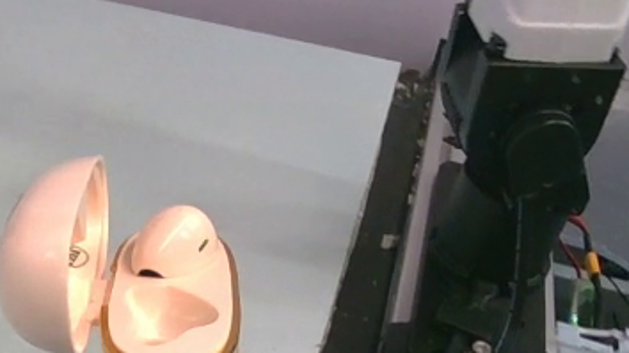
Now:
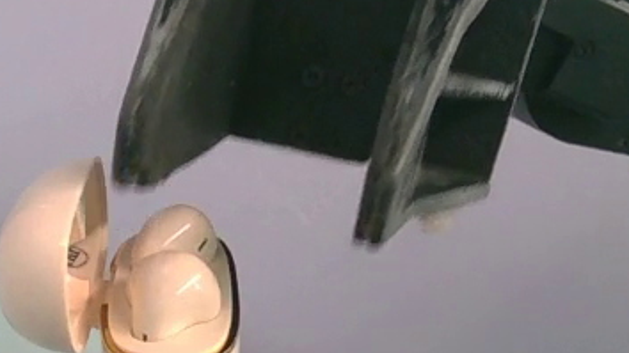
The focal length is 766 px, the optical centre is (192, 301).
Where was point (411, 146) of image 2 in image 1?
moved
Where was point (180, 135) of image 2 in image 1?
moved
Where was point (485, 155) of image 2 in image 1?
moved
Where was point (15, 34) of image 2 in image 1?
out of view
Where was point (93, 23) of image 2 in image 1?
out of view
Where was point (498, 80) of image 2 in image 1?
out of view
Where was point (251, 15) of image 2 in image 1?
out of view
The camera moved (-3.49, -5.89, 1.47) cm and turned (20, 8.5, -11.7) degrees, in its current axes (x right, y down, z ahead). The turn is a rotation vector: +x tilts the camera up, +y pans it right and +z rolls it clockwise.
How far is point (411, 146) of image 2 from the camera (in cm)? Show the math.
In image 1: it moved, so can't triangulate
Depth by eye ≈ 12.0 cm
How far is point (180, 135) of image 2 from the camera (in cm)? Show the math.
In image 1: it moved, so can't triangulate
Depth by eye ≈ 13.9 cm
